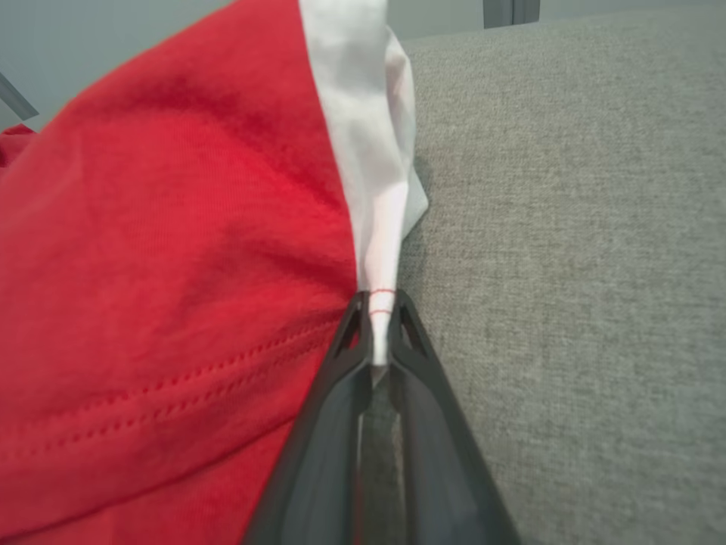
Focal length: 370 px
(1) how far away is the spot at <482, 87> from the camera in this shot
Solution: 15.9 centimetres
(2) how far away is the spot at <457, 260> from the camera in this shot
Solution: 10.7 centimetres
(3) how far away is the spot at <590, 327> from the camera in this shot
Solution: 8.7 centimetres
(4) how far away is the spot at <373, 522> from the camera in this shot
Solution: 7.7 centimetres
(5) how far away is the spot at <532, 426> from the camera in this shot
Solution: 7.9 centimetres
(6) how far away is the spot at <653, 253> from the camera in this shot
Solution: 9.4 centimetres
